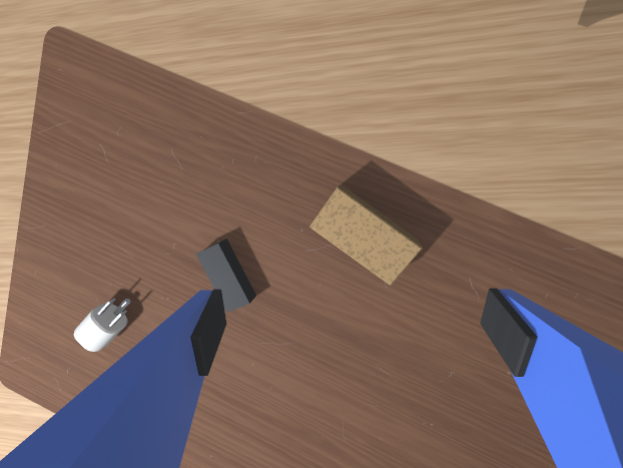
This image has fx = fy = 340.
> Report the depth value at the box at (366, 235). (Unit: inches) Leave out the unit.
8.2
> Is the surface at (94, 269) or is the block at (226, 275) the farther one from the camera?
surface at (94, 269)
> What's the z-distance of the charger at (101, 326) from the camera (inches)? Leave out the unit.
10.3
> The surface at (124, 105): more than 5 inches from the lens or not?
Yes
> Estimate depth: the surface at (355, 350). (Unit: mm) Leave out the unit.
252
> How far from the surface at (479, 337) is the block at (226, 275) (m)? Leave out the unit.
0.180
